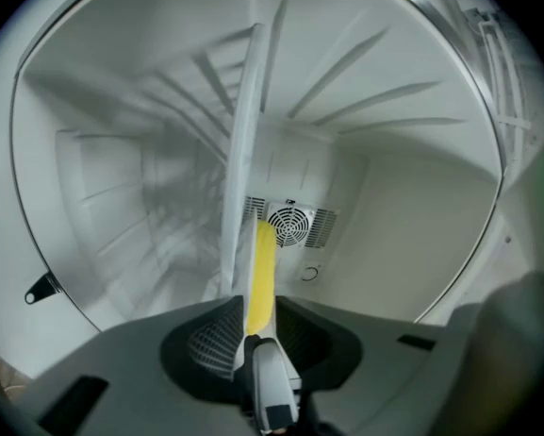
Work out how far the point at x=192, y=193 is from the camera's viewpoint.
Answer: 0.228m.
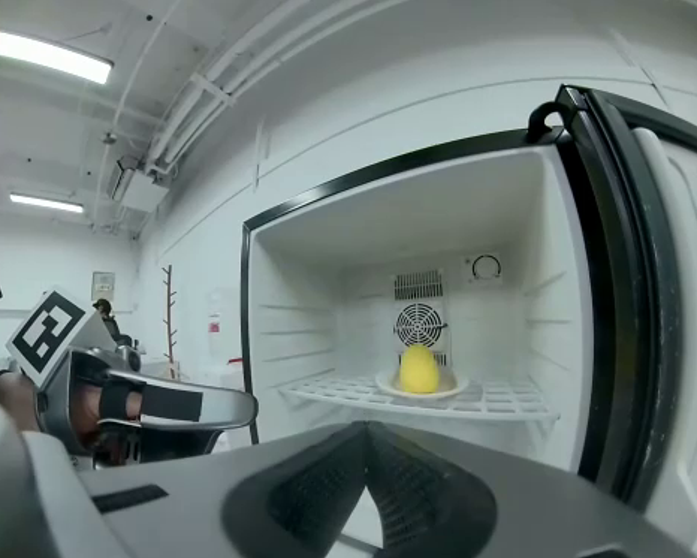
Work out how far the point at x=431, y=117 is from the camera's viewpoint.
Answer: 0.931m.
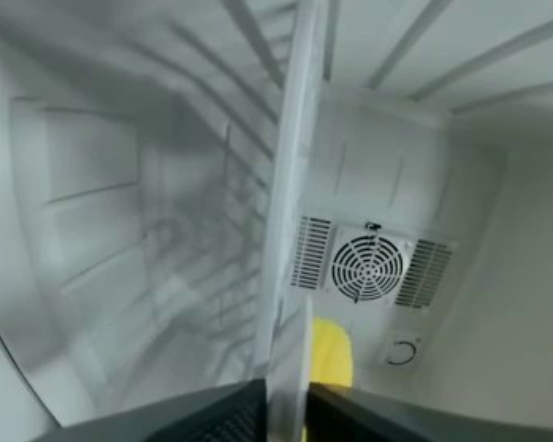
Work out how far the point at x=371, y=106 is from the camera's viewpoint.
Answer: 0.214m.
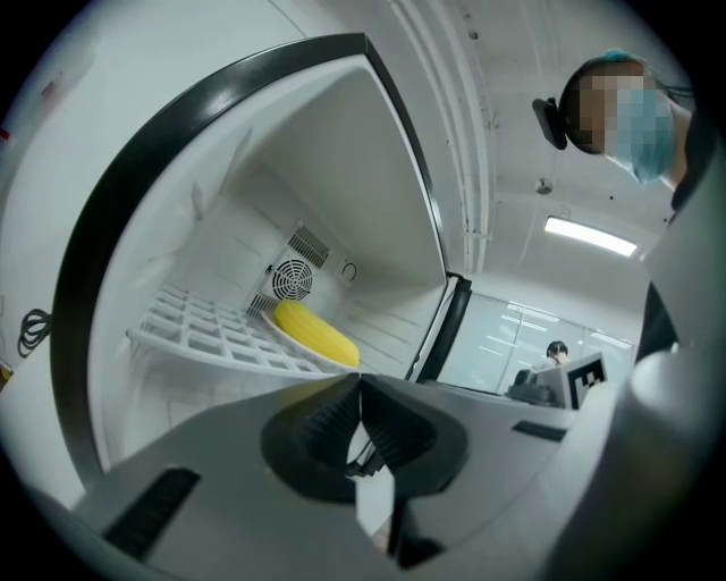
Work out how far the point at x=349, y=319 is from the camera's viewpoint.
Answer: 0.413m.
